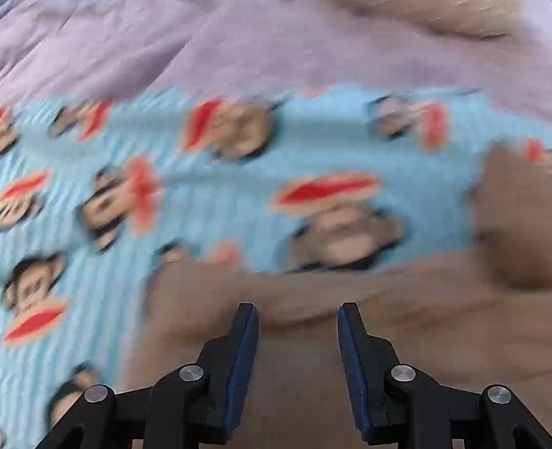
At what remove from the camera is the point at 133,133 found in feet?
0.777

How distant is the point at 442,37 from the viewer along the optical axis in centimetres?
32.5

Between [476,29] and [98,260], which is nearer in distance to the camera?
[98,260]

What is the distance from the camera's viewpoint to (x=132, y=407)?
7.1 cm

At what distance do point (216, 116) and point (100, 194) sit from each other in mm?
105

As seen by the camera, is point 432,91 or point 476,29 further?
point 476,29

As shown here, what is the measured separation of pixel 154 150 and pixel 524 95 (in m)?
0.390

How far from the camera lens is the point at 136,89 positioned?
11.75 inches

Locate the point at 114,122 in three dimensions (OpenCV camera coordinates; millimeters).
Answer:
(-138, -86, 240)

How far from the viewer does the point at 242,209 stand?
206 millimetres

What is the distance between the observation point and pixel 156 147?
23.0 cm

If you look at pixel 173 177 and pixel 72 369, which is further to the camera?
pixel 173 177

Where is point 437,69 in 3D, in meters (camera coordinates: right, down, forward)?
(0.167, -0.165, 0.279)

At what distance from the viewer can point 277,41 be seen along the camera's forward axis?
1.063ft

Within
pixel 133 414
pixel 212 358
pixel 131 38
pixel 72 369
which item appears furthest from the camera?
pixel 131 38

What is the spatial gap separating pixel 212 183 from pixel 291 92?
0.111 m

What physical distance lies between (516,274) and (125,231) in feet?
0.779

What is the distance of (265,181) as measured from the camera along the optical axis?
8.42 inches

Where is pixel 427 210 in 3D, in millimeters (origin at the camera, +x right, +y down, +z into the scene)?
(100, -9, 195)

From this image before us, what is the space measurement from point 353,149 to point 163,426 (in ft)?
0.676

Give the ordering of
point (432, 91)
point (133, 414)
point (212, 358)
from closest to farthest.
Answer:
point (133, 414) < point (212, 358) < point (432, 91)

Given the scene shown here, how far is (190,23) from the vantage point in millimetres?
370

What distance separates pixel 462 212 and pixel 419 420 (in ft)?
0.555
